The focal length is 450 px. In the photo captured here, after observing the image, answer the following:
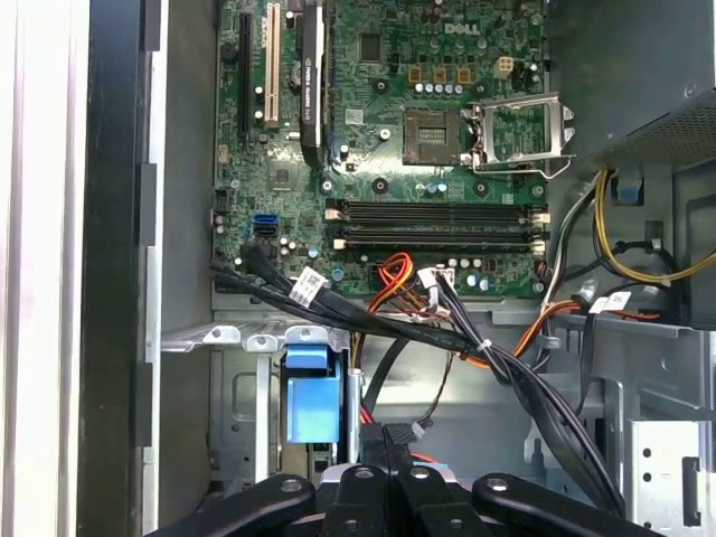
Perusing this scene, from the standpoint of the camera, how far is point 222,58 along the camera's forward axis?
0.33 m

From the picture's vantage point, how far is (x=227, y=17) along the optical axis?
1.073 feet

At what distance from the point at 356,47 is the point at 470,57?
0.283 feet

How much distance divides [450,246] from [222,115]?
191mm

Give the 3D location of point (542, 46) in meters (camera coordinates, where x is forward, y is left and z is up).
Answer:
(0.337, -0.143, 0.174)

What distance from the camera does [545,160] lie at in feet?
1.03

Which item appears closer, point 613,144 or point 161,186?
point 161,186

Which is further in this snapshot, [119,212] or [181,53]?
[181,53]

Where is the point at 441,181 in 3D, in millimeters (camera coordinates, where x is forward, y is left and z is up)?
(327, -63, 67)

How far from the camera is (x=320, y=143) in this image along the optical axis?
26.6 cm

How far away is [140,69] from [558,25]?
30.8 centimetres

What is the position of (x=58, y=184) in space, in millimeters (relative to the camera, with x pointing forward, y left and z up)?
(336, 227, 68)

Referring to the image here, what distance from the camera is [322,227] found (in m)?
0.32

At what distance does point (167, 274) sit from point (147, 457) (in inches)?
3.53

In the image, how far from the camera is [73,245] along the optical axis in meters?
0.34

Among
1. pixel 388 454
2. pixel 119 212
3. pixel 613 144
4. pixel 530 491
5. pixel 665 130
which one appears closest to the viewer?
pixel 530 491

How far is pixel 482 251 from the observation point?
0.33 metres

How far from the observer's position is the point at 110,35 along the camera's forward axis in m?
0.17

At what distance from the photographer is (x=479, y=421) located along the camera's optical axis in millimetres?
342

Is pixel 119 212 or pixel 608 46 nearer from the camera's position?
pixel 119 212

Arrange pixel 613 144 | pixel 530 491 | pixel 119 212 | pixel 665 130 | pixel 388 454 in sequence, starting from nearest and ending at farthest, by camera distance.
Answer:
pixel 530 491 → pixel 388 454 → pixel 119 212 → pixel 665 130 → pixel 613 144

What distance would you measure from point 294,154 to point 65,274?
197 mm

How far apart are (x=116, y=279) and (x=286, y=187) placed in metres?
0.18
